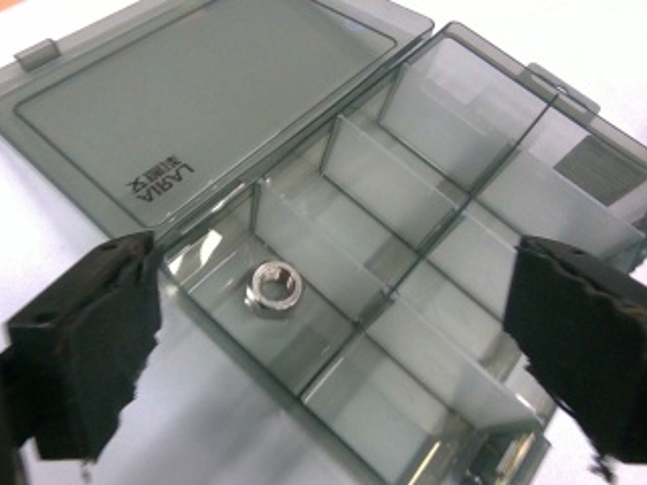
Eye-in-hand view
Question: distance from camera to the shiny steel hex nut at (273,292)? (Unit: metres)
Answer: 0.186 metres.

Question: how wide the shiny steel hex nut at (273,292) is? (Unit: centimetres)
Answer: 2.0 centimetres.

